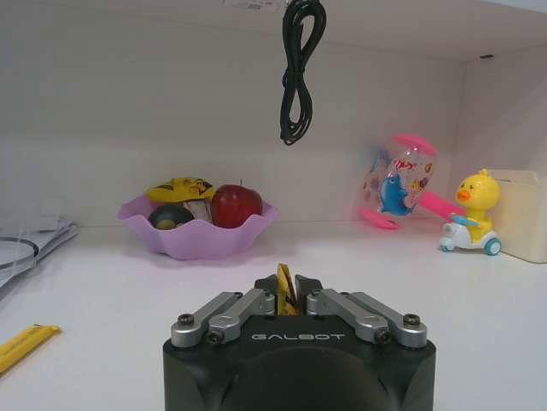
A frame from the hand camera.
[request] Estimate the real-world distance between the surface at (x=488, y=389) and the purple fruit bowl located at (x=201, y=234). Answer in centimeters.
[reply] The vector from the surface at (x=488, y=389) to the purple fruit bowl located at (x=201, y=234) has a length of 29.6 cm.
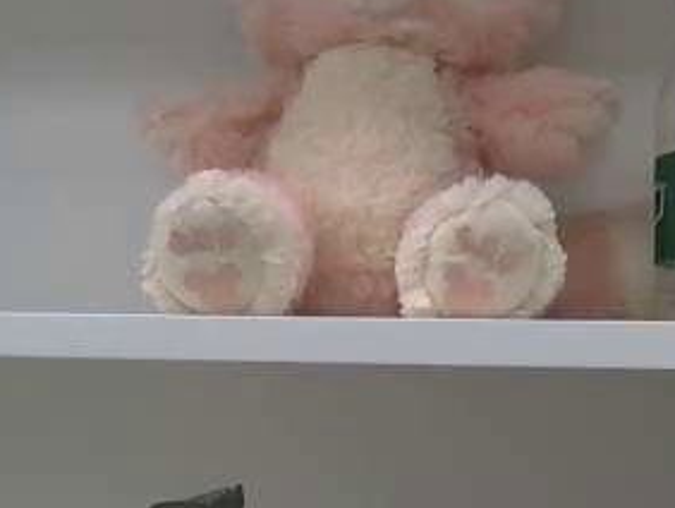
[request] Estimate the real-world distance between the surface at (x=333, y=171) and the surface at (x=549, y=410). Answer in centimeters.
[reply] The vector from the surface at (x=333, y=171) to the surface at (x=549, y=410) has a length of 22.5 cm.
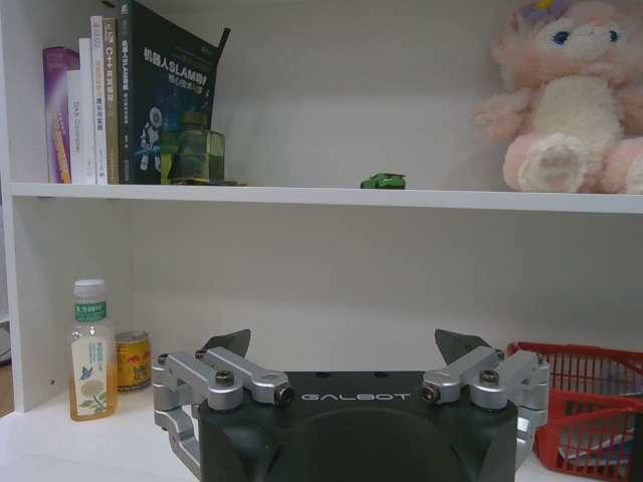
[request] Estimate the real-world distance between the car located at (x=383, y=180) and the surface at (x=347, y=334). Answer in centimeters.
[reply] The vector from the car located at (x=383, y=180) to the surface at (x=347, y=334) has a length of 32.0 cm.
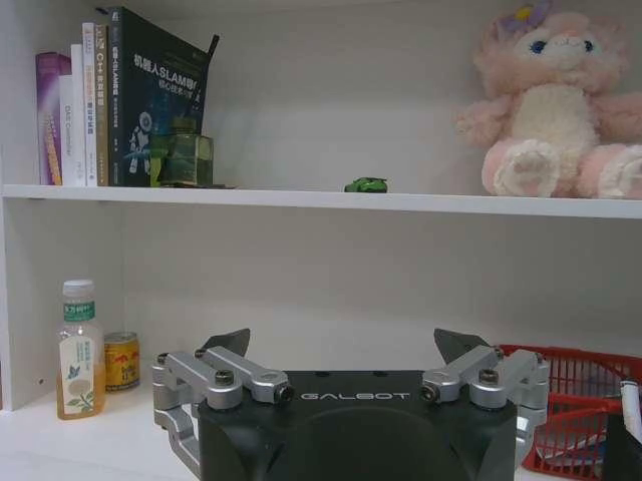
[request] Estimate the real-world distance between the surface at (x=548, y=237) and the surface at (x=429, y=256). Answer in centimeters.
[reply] The vector from the surface at (x=548, y=237) to the surface at (x=429, y=256) has a length of 18.5 cm.
